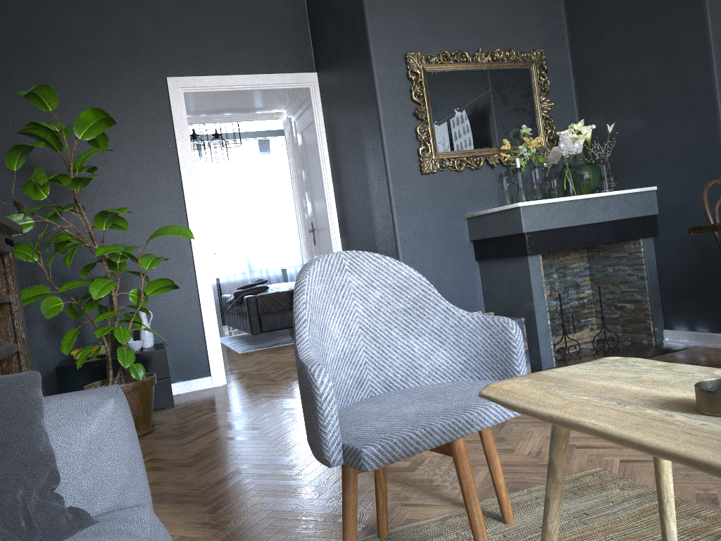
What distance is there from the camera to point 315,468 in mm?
2423

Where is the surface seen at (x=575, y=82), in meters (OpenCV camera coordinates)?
(1.50, -1.38, 4.36)

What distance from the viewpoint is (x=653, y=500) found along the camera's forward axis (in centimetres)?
174

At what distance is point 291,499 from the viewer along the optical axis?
213 cm

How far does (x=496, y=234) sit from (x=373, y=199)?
2.85ft

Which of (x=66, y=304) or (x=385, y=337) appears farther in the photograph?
(x=66, y=304)

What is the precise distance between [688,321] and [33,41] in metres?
4.62

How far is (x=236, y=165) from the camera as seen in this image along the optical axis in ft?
30.3

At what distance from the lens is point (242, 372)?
16.6 feet

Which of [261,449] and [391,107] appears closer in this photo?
[261,449]

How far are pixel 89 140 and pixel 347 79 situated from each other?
1729mm

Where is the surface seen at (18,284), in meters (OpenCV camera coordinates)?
(-1.62, 0.02, 2.97)

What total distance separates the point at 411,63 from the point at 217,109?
6.98 feet

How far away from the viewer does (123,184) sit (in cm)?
444

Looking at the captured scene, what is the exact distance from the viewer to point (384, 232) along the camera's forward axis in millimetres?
4063

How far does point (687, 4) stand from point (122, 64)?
11.9 ft

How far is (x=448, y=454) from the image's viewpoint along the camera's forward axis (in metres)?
1.47

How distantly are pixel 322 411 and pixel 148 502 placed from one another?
39cm

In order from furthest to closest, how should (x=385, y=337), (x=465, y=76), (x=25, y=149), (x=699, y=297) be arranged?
(x=465, y=76) > (x=699, y=297) > (x=25, y=149) > (x=385, y=337)

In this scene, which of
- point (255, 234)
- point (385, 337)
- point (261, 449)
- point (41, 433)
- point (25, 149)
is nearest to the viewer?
point (41, 433)

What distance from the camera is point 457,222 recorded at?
13.3 feet

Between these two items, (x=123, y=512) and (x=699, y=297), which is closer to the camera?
(x=123, y=512)

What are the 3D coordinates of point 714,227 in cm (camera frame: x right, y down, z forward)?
(136, -20, 240)
